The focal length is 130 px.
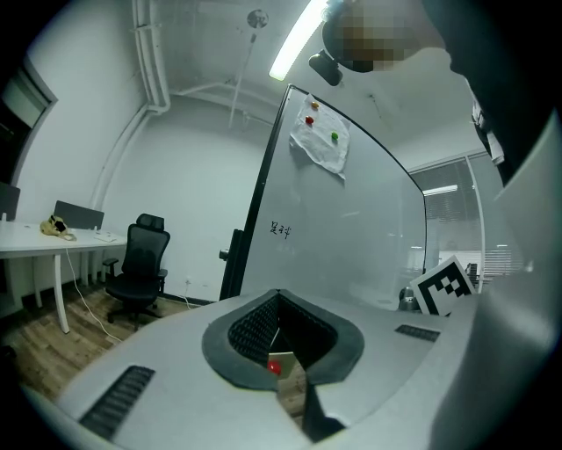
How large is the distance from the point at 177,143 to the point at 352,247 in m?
2.566

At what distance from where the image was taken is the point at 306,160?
1.110 ft

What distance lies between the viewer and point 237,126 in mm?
1973

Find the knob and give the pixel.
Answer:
(274,366)

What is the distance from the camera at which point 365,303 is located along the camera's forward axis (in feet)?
1.266

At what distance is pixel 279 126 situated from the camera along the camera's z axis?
32.2cm

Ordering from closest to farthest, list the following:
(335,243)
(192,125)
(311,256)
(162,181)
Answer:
(311,256) < (335,243) < (162,181) < (192,125)

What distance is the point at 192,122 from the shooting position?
1.659 meters

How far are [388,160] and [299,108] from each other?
1.722 ft

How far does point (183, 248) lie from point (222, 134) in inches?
75.60

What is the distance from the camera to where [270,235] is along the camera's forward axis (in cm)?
28.9

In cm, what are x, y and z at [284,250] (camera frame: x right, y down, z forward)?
(1.0, 5.8, 29.7)

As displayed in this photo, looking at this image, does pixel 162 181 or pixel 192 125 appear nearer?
pixel 162 181

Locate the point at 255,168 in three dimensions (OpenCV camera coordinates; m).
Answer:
(-0.395, -0.944, 2.072)

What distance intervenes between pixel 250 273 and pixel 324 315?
226mm

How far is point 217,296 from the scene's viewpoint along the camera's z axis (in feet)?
5.735

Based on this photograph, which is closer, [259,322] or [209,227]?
[259,322]

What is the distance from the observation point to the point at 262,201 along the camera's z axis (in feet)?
0.948
